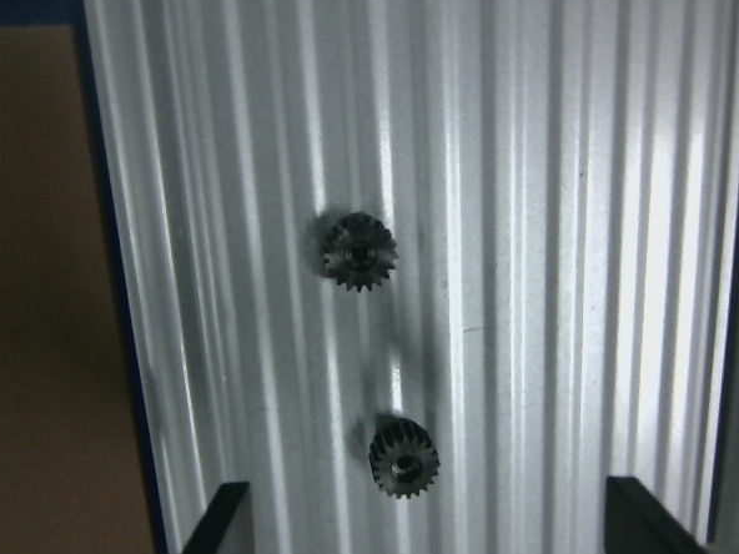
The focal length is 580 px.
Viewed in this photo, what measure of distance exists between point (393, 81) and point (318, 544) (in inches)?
6.13

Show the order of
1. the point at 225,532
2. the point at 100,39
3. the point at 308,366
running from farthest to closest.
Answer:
the point at 308,366 → the point at 100,39 → the point at 225,532

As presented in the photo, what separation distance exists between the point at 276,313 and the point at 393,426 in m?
0.05

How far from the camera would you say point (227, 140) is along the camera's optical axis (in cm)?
17.1

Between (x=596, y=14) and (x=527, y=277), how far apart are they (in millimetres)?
81

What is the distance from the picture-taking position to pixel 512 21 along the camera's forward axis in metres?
0.17

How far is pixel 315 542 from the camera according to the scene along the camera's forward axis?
20.1 centimetres

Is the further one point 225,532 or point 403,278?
point 403,278

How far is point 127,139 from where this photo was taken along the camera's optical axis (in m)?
0.17

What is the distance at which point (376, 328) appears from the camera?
7.34 inches

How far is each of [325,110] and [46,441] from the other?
13.6 centimetres

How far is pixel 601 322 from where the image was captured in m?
0.19

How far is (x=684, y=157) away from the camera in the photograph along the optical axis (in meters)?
0.18

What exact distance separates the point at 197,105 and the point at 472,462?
14.5cm

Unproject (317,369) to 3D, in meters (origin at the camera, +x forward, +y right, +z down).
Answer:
(0.188, -0.017, 0.030)

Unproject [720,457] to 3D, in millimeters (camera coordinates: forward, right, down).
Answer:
(208, 128, 66)

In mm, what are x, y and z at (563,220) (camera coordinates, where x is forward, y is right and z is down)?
(183, 62, -18)

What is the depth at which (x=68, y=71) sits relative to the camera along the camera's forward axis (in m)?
0.16

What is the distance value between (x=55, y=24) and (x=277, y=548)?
177 mm

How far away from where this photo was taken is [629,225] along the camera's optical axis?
0.608 ft

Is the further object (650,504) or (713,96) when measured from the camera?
(713,96)

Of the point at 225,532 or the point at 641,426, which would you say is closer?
the point at 225,532

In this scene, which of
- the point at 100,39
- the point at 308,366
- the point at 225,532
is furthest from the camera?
the point at 308,366
